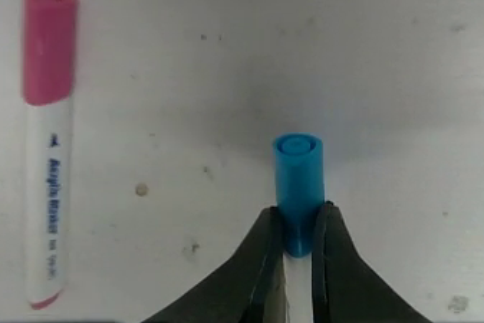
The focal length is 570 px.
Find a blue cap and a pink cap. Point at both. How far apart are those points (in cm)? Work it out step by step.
Blue cap: pixel (298, 151), depth: about 13.8 cm
Pink cap: pixel (49, 39), depth: about 14.3 cm
Difference across the image: about 6.9 cm
Depth difference = 14.3 - 13.8 = 0.5 cm
Total distance = sqrt(difference across the image^2 + depth difference^2) = sqrt(6.9^2 + 0.5^2) = 6.9 cm
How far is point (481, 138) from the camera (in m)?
0.148
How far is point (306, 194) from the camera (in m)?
0.140
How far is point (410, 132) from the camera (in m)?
0.150
